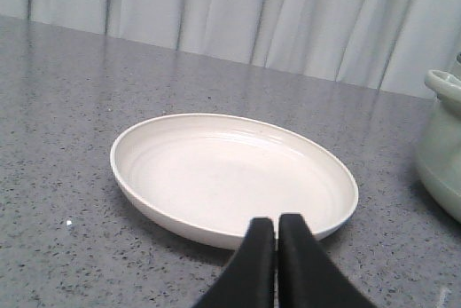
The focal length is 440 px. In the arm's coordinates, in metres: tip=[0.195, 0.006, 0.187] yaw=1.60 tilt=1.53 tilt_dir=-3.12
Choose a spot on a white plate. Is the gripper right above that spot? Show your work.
White plate: at (231, 172)
Spot straight below the gripper: below the image
Error right in the image ~ -0.007 m
Error up in the image ~ 0.234 m
Image right, in the arm's axes = (cos(yaw), sin(yaw)) = (cos(1.60), sin(1.60)) = (-0.029, 1.000)
Image up, in the arm's axes = (-sin(yaw), cos(yaw)) = (-1.000, -0.029)
Move = error right * image right + error up * image up = -0.007 * (-0.029, 1.000) + 0.234 * (-1.000, -0.029) = (-0.234, -0.014) m
Target = tip + move = (0.195, 0.006) + (-0.234, -0.014) = (-0.039, -0.008) m
Length of the move = sqrt((-0.234)**2 + (-0.014)**2) = 0.234 m
Lined up (within 0.02 m)? 0.234 >= 0.02, so no
